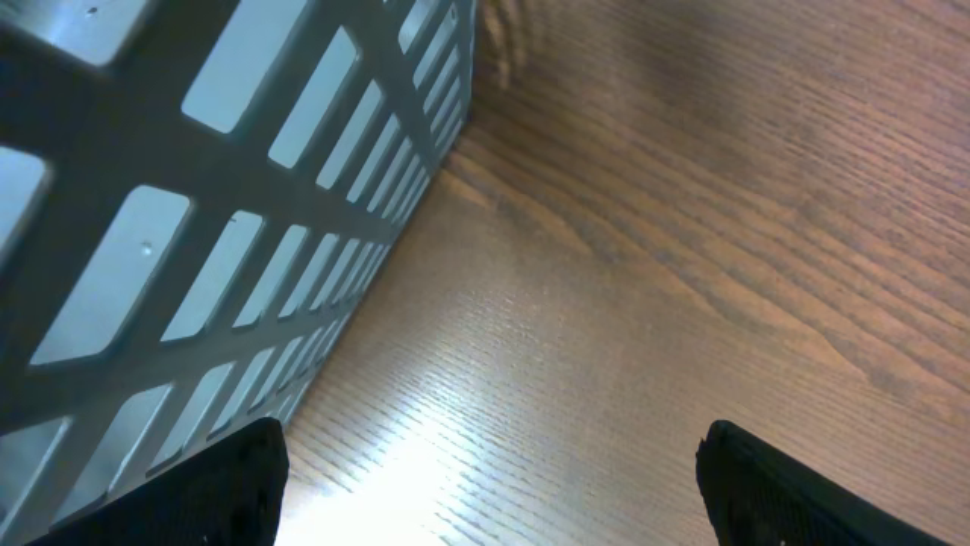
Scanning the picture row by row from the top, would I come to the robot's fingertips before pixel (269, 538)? Yes.
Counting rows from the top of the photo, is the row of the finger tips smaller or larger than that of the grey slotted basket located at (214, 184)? The row number is larger for the finger tips.
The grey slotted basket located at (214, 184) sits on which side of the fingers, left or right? Looks like left.
